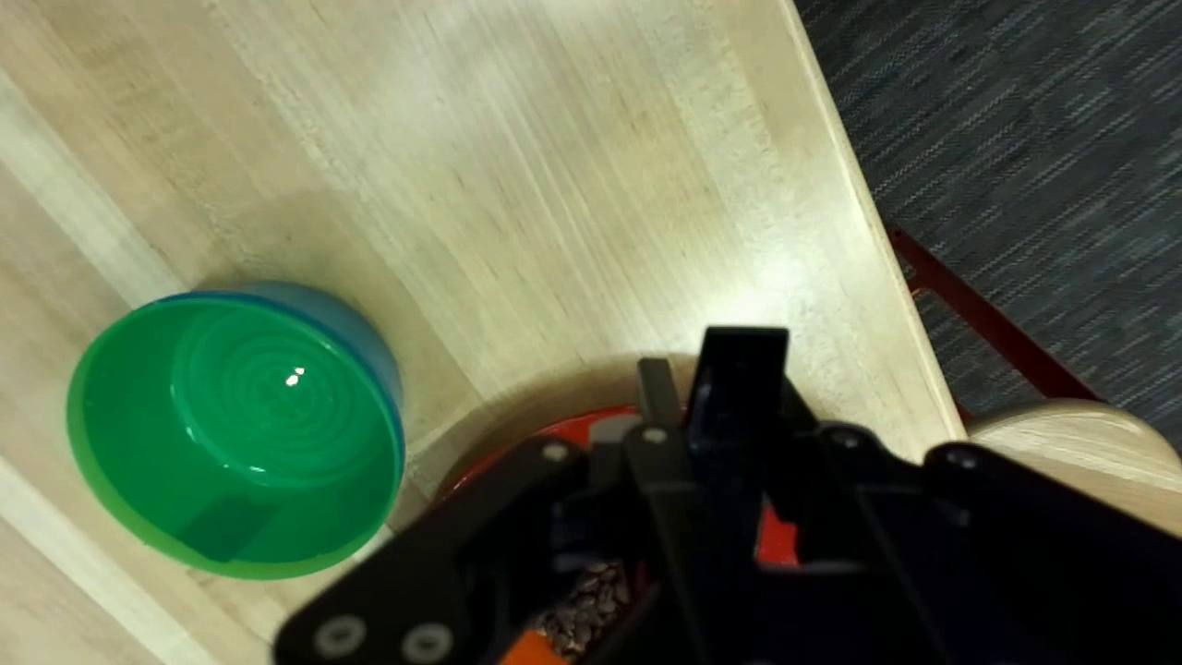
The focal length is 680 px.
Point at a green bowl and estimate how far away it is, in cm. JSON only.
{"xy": [278, 398], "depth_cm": 29.2}
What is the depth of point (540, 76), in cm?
25.3
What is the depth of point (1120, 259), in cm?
137.8
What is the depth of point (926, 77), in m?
1.23
